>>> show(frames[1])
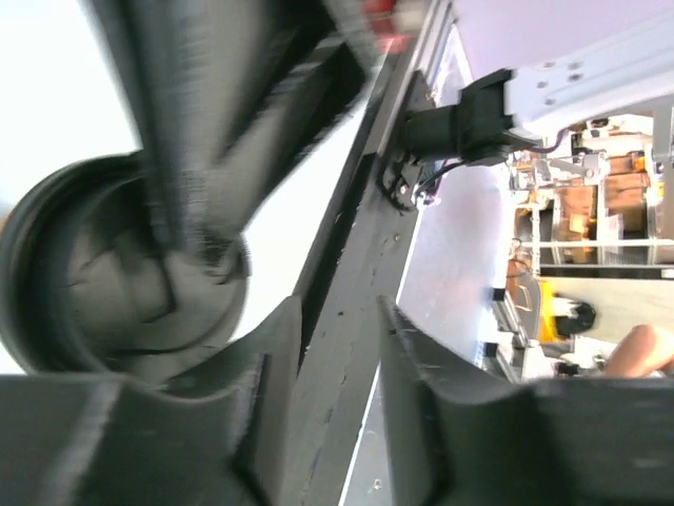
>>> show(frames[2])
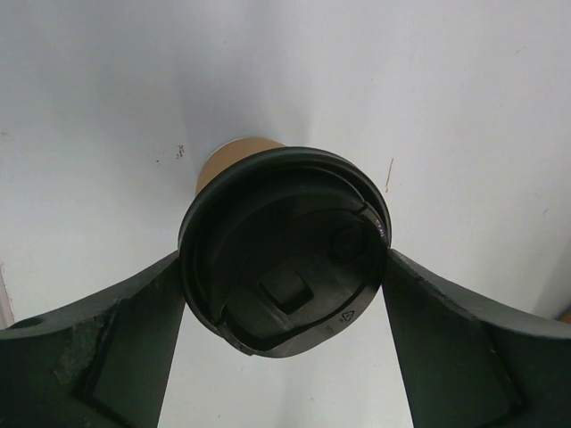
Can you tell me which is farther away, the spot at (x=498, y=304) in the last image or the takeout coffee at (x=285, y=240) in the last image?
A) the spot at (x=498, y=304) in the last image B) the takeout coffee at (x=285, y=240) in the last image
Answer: B
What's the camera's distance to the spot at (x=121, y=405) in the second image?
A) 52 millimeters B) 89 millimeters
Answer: B
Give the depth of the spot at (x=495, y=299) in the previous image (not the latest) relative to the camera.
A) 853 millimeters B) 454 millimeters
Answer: A
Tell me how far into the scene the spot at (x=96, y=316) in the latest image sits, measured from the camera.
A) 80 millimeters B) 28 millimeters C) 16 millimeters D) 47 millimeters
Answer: A
